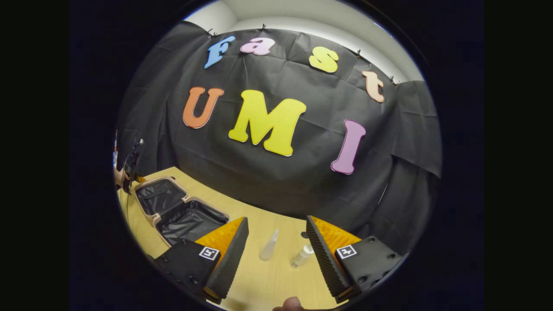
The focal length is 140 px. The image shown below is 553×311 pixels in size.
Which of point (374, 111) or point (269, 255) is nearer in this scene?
point (269, 255)

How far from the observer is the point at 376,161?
71.6 cm

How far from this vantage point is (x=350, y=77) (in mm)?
589

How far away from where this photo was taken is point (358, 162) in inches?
28.40

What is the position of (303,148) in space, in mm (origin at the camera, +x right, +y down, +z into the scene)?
(156, -123, 728)

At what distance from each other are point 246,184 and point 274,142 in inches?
12.71

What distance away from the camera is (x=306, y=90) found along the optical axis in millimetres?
654

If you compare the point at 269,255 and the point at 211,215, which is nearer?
the point at 269,255

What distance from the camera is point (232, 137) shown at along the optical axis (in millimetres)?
770

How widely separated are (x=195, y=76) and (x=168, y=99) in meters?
0.307

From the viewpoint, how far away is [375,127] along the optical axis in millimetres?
654

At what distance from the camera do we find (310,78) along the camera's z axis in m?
0.632

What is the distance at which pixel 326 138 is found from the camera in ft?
2.270

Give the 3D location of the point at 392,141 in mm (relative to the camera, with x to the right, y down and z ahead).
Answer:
(797, -207, 680)

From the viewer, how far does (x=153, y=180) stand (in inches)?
22.59

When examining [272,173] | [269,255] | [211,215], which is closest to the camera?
[269,255]

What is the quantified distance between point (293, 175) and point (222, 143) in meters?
0.455

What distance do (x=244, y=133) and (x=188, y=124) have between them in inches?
16.82

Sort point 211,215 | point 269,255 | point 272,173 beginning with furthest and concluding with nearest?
1. point 272,173
2. point 211,215
3. point 269,255

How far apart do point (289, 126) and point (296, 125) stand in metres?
0.039

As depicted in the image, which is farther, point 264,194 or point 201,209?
point 264,194

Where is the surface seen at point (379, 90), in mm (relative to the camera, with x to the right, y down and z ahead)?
(687, -581, 586)

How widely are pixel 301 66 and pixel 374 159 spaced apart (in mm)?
776
